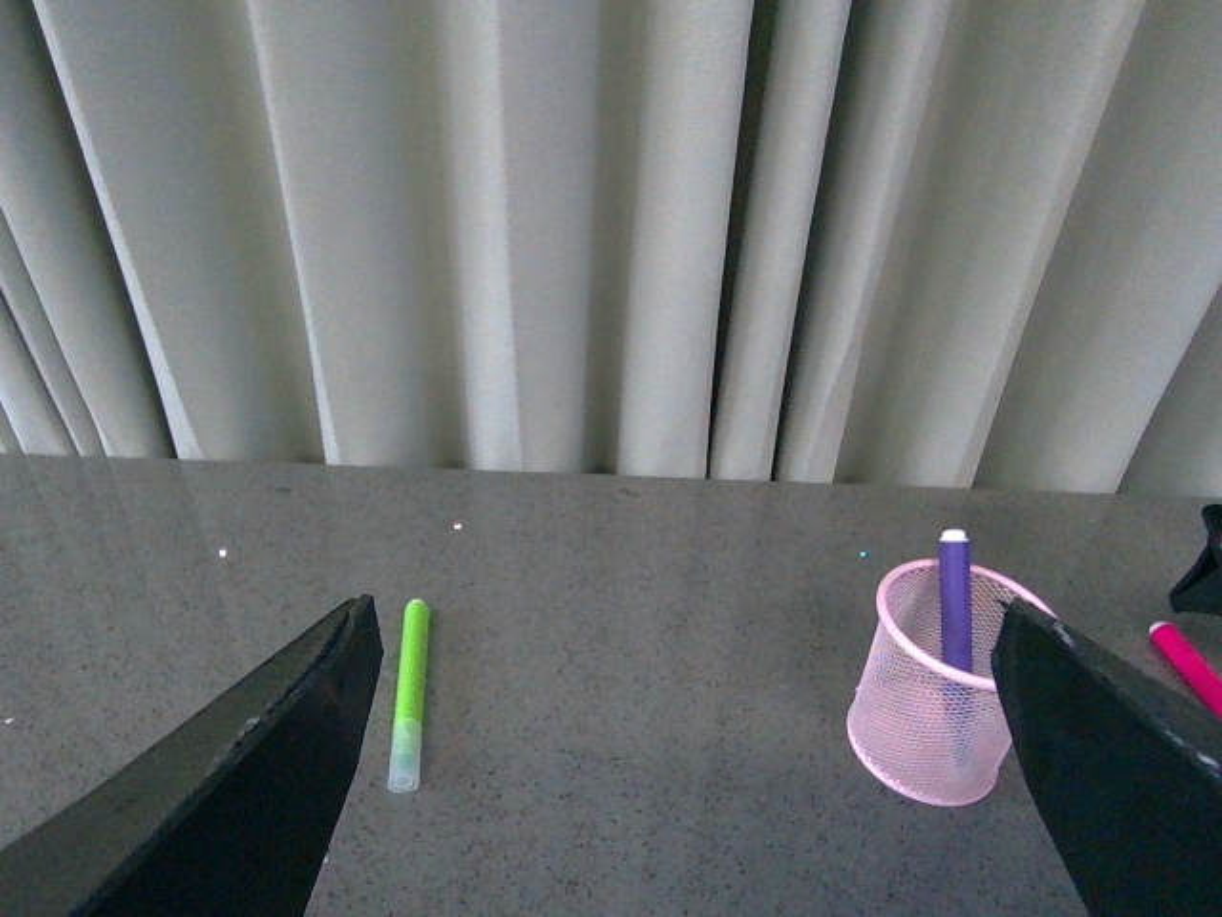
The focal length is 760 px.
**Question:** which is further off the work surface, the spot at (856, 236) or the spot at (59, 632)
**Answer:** spot at (856, 236)

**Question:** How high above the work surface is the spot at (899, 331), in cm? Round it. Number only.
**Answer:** 13

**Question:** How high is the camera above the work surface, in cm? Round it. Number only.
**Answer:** 34

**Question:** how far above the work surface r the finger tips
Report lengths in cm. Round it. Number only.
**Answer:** 27

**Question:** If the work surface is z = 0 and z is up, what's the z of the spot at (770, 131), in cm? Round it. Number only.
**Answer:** 28

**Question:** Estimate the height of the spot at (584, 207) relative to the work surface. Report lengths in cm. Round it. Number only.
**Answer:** 22

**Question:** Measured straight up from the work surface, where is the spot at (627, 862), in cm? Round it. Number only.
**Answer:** 0

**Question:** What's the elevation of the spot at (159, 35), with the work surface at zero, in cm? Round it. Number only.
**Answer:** 32

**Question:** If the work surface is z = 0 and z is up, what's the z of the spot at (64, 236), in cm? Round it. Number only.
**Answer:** 19

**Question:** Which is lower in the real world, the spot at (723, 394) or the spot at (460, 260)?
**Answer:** spot at (723, 394)

